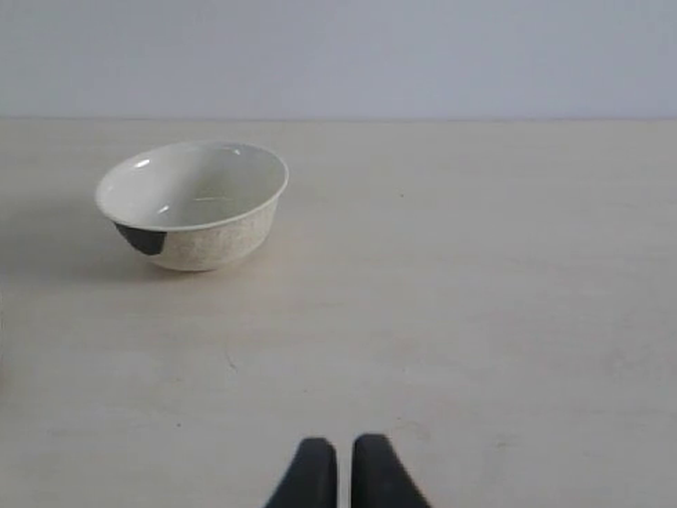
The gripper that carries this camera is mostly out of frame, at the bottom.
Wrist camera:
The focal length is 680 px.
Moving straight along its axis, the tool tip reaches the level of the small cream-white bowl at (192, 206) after 39.6 cm.
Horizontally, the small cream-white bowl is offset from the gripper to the left.
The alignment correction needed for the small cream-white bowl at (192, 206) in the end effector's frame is 10.8 cm to the left and 3.6 cm down.
